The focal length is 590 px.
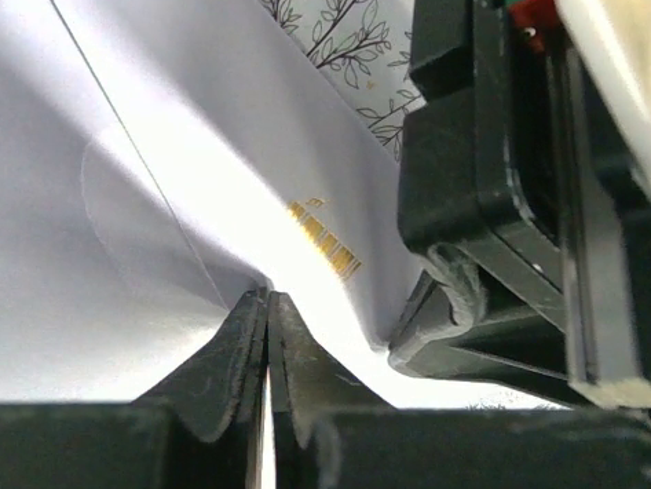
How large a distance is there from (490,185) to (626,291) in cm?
1.7

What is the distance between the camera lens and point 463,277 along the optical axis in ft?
0.284

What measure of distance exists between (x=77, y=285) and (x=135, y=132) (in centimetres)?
3.6

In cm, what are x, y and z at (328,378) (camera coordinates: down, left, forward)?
(2.0, 0.0, 8.9)

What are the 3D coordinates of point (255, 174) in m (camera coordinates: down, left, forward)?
(-0.016, 0.016, 0.135)

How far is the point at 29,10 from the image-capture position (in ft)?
0.321

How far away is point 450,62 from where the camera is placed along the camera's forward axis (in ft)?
0.282

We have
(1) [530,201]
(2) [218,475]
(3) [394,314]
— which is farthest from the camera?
(3) [394,314]

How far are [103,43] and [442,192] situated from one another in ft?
0.236

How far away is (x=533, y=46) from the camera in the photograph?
0.079 metres

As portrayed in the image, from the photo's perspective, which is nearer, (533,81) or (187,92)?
(533,81)

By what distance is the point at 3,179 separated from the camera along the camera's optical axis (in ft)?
0.352

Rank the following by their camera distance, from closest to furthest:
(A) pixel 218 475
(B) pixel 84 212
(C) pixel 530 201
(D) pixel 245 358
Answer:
(A) pixel 218 475, (C) pixel 530 201, (D) pixel 245 358, (B) pixel 84 212

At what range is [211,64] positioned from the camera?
0.119 metres

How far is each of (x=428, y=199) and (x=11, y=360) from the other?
0.100 meters

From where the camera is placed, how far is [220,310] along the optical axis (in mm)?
147

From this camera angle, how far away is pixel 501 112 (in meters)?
0.071

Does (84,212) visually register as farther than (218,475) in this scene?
Yes

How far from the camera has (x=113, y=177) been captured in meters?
0.118

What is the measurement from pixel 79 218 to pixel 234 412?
6.6 centimetres

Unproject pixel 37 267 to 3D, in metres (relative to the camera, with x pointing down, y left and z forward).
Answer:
(0.005, 0.060, 0.118)
